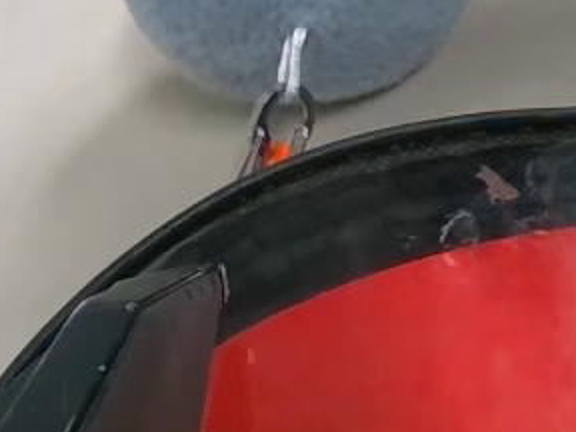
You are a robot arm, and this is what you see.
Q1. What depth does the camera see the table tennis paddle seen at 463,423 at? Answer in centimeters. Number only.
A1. 10.4

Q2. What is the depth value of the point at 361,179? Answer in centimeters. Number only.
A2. 12.9

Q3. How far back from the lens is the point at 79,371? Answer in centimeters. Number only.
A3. 7.1

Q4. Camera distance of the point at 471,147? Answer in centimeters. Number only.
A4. 12.4

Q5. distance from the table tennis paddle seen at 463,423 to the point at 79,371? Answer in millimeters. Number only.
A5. 55

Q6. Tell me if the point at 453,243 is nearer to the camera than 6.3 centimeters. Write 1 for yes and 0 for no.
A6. 0

